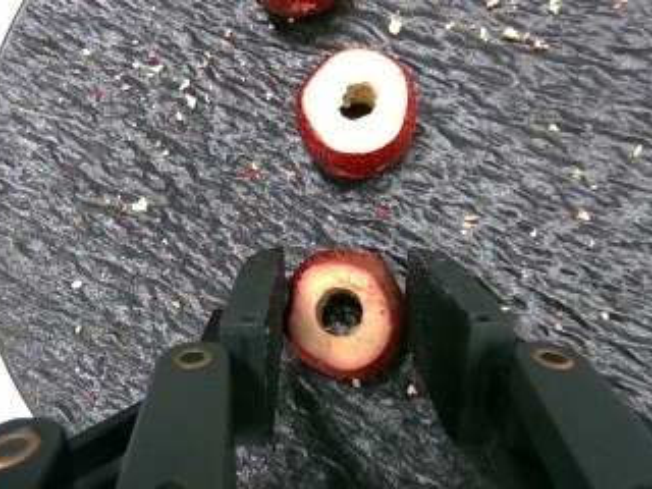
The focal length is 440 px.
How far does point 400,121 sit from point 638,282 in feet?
0.220

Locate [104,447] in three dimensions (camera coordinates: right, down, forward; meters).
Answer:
(-0.032, 0.029, 0.062)

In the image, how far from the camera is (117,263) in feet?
0.424

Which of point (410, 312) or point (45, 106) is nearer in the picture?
point (410, 312)

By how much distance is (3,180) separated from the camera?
5.06 inches

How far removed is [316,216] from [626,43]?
8.9 cm

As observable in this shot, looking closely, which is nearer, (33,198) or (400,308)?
(400,308)

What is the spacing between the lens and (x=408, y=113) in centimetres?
10.6

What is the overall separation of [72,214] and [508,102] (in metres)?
0.129

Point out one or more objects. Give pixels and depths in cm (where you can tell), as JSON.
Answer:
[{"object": "cored red fruit slice", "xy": [343, 312]}, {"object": "round black slate plate", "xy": [80, 202], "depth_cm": 13.1}]

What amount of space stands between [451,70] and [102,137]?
105 millimetres

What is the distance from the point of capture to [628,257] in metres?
0.107

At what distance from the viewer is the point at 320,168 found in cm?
12.7

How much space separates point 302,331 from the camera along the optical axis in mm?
86

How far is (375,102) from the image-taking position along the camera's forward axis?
0.359 ft

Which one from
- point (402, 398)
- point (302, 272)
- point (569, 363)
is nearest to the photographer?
point (569, 363)

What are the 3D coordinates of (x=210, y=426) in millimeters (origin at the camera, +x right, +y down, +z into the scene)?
(-14, 22, 52)

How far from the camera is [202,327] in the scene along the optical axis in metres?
0.125
